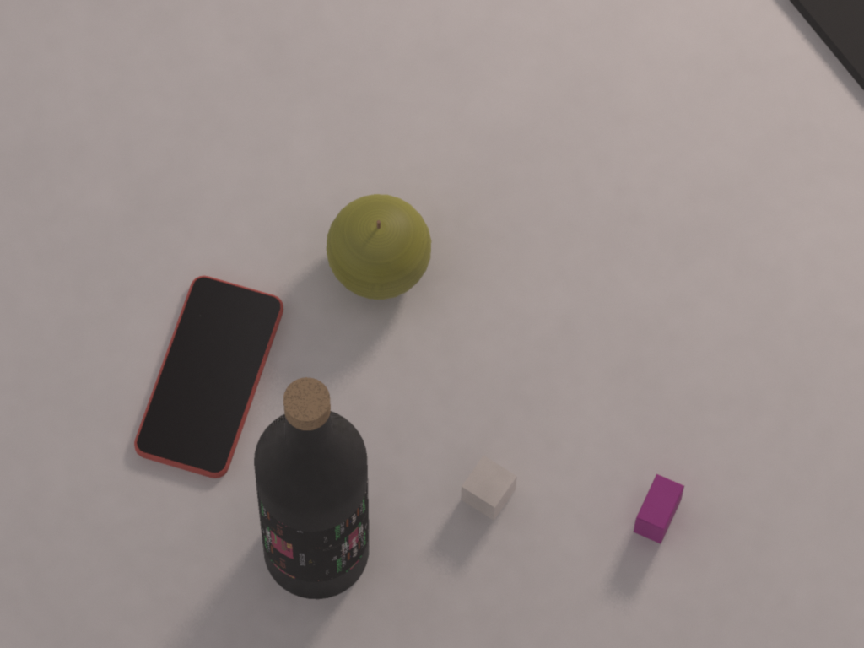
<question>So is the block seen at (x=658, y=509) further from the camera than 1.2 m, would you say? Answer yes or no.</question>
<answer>Yes</answer>
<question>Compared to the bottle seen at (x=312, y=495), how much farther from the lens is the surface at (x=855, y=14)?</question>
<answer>0.35 m</answer>
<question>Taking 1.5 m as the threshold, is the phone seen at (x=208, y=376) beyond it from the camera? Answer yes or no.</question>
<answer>Yes</answer>
